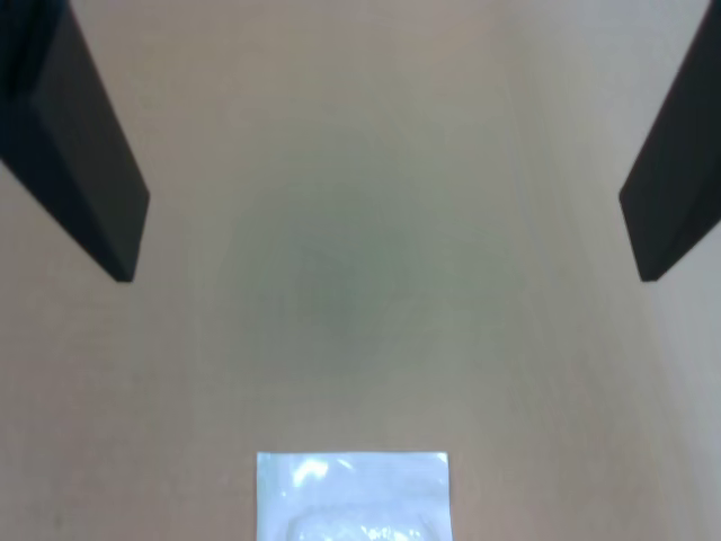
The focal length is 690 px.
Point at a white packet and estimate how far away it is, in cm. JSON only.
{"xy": [352, 497], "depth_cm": 25.3}
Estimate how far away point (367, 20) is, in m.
0.382
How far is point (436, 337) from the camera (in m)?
0.290
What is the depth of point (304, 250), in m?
0.304
